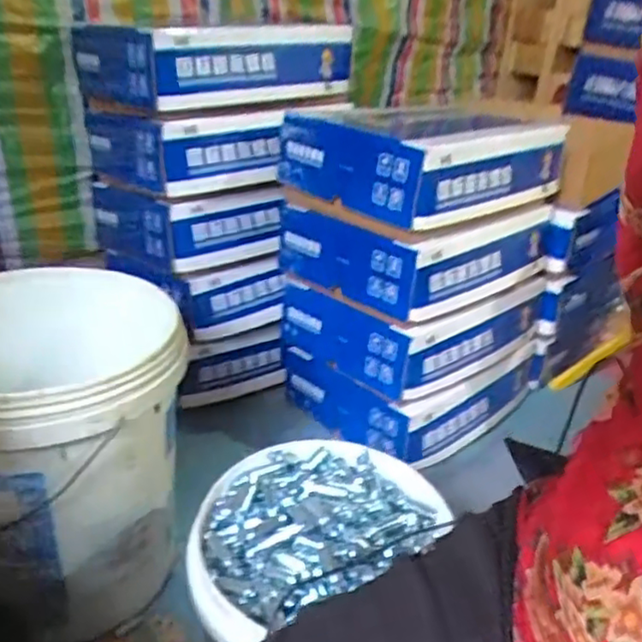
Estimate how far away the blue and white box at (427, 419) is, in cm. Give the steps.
Edges: (289, 395), (528, 390)
True span ≈ 45.8 cm
Apparent span = √((528 - 289)² + (395 - 390)²) = 239 px
Focal length ≈ 650 px
Distance = focal length × true span / apparent span = 650 × 45.8 / 239 = 124.6 cm
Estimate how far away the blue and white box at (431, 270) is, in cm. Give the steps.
Edges: (281, 261), (542, 266)
True span ≈ 45.5 cm
Apparent span = √((542 - 281)² + (266 - 261)²) = 261 px
Distance = focal length × true span / apparent span = 650 × 45.5 / 261 = 113.3 cm
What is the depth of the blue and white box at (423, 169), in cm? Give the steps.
Edges: (277, 169), (560, 169)
True span ≈ 46.9 cm
Apparent span = 560 - 277 = 283 px
Distance = focal length × true span / apparent span = 650 × 46.9 / 283 = 107.7 cm
